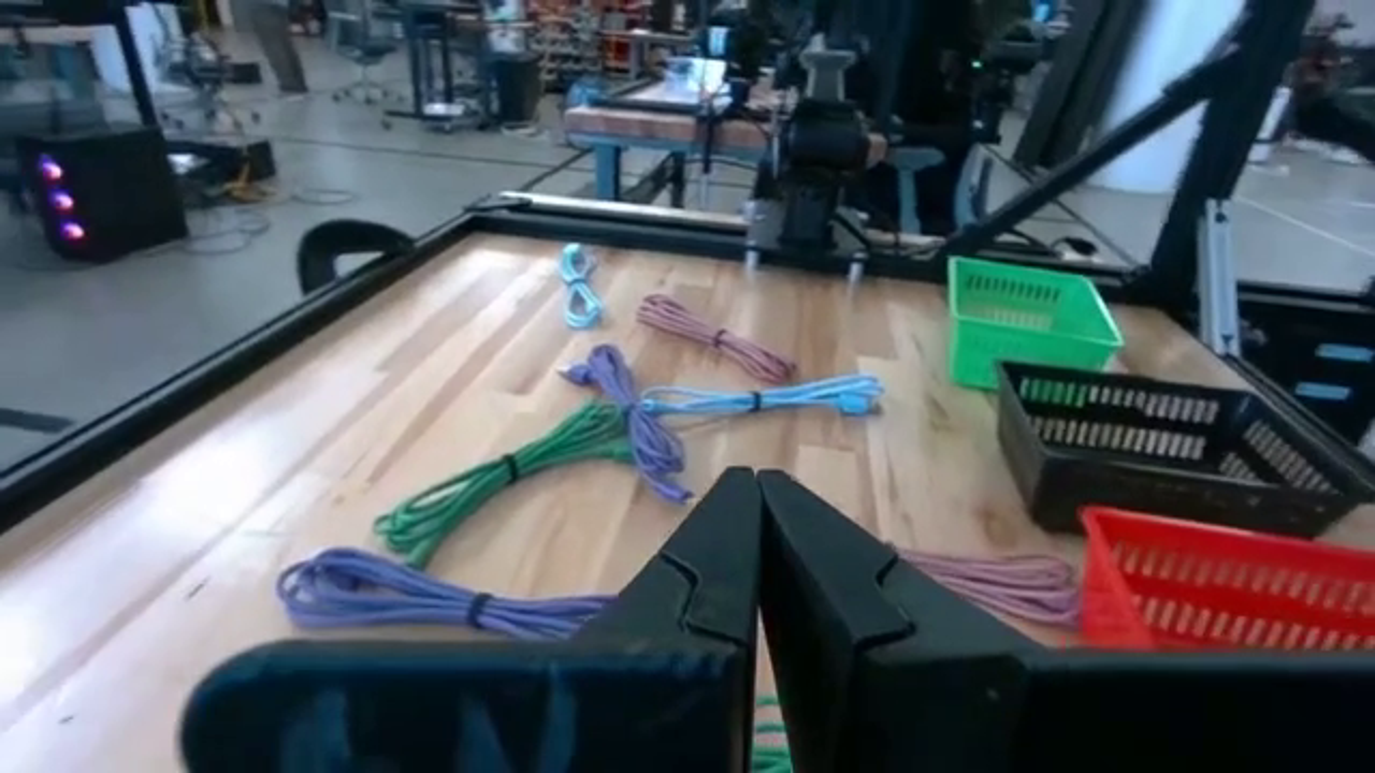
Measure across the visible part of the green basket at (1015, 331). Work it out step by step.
Real size ≈ 12.3 cm
Opposite edges: (952, 324), (1113, 324)
Size in pixels = 1113 − 952 = 161 px
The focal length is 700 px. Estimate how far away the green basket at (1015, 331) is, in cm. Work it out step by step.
Depth = focal length × real size ÷ size in pixels = 700 × 12.3 ÷ 161 = 53.5 cm
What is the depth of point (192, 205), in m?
3.366
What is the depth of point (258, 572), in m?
0.321
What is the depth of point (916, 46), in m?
1.617
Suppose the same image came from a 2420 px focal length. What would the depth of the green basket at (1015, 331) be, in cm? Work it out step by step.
Depth = focal length × real size ÷ size in pixels = 2420 × 12.3 ÷ 161 = 184.9 cm
